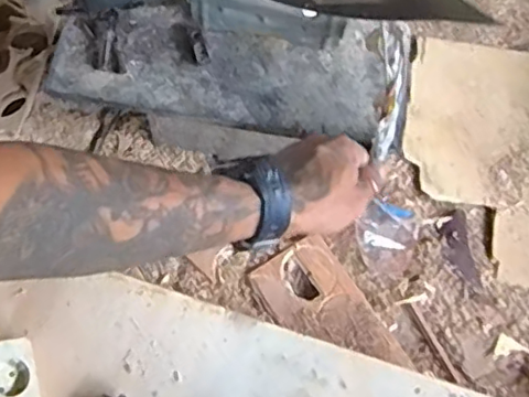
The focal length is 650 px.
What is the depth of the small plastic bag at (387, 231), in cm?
78.8
